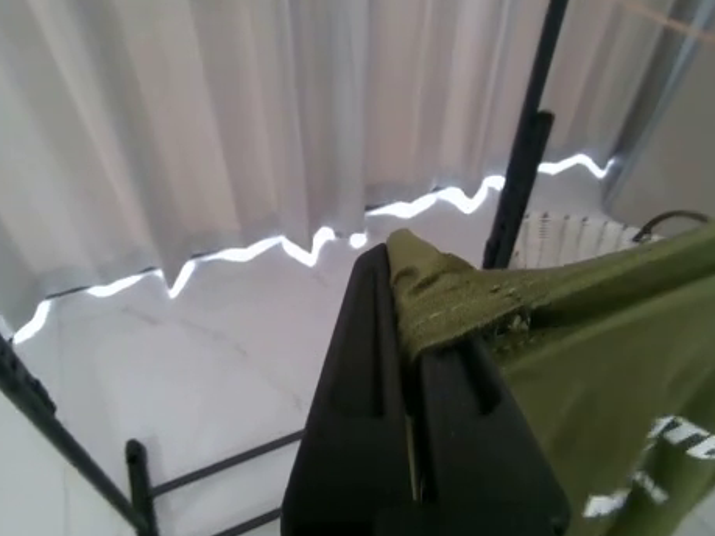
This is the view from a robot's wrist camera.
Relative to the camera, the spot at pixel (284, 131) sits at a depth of 1.3 m.
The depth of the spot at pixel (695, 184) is 1.5 m.
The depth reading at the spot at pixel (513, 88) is 1.5 m.
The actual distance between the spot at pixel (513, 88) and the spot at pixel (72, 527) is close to 1.6 m.
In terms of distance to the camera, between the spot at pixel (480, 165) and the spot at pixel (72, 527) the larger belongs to the spot at pixel (480, 165).
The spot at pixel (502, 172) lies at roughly 1.8 m from the camera.
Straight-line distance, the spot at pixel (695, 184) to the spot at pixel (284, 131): 1.2 m.
